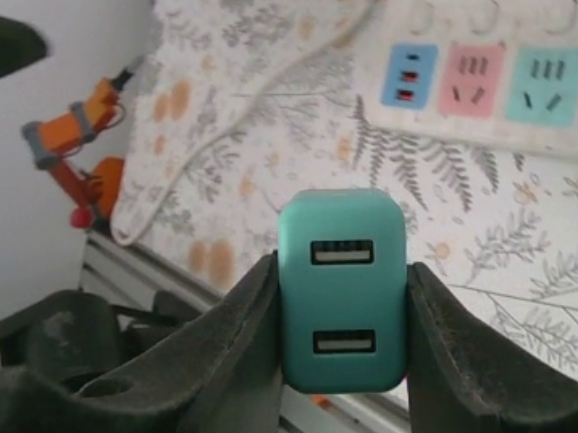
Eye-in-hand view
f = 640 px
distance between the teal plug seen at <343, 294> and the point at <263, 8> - 42.8 cm
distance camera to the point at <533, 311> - 29.2 cm
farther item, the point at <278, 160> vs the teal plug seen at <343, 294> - the point at <278, 160>
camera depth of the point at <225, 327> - 10.3 cm
